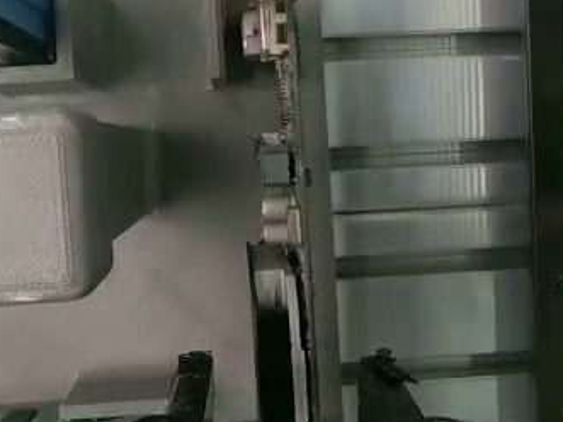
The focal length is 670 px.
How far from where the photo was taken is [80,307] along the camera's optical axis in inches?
9.39

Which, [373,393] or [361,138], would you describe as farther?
[361,138]

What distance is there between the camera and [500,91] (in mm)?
244

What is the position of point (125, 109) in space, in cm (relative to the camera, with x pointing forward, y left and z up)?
(23.3, 5.5, 3.6)

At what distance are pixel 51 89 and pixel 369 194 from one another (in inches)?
4.62

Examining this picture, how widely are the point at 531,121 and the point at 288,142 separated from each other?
0.353 feet

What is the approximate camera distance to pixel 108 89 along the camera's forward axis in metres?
0.231

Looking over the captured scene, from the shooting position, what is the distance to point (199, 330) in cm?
24.3

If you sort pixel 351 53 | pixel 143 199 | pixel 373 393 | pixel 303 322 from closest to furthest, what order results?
pixel 373 393 → pixel 303 322 → pixel 143 199 → pixel 351 53

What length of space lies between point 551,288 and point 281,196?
12.2cm

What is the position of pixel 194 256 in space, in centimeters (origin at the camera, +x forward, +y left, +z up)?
(24.0, 3.1, -1.6)

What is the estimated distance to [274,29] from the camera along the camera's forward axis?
0.154m

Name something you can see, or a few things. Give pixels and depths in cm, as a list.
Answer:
- gpu (281, 264): 16.4 cm

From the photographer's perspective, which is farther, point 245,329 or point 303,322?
point 245,329

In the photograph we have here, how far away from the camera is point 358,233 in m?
0.248

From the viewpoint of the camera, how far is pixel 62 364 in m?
0.240

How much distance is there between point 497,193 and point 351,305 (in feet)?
0.222

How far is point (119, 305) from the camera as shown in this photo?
240 millimetres
